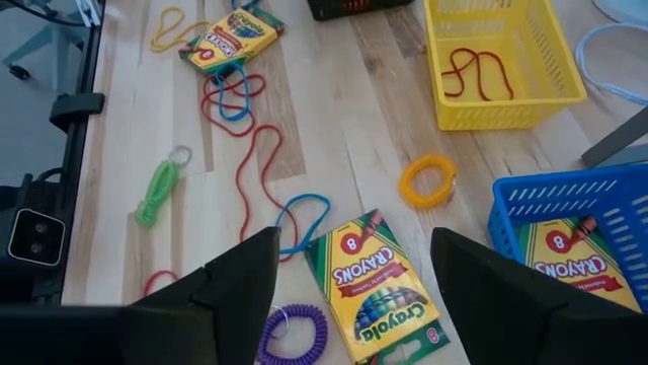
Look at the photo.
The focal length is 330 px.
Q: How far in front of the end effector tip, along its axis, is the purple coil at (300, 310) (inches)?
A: Around 4.3 in forward.
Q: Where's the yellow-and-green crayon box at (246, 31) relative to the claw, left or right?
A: Hmm, left.
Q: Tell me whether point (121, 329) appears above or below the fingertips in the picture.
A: In the picture, point (121, 329) is below the fingertips.
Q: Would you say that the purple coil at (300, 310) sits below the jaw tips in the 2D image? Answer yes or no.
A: Yes.
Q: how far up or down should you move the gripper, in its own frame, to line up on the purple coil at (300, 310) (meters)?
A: For the arm to point straight at the purple coil at (300, 310), its up/down shift in the gripper frame is 0.127 m down.
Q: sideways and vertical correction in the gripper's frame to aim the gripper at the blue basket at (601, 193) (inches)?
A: Aligning the claw with the blue basket at (601, 193) in the gripper's own frame takes 7.8 in right and 1.4 in down.
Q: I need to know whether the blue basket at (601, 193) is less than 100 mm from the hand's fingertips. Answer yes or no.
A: No.
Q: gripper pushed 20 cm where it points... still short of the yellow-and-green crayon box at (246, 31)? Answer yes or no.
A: Yes.
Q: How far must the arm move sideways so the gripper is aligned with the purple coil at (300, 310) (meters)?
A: 0.029 m left to line up with the purple coil at (300, 310).
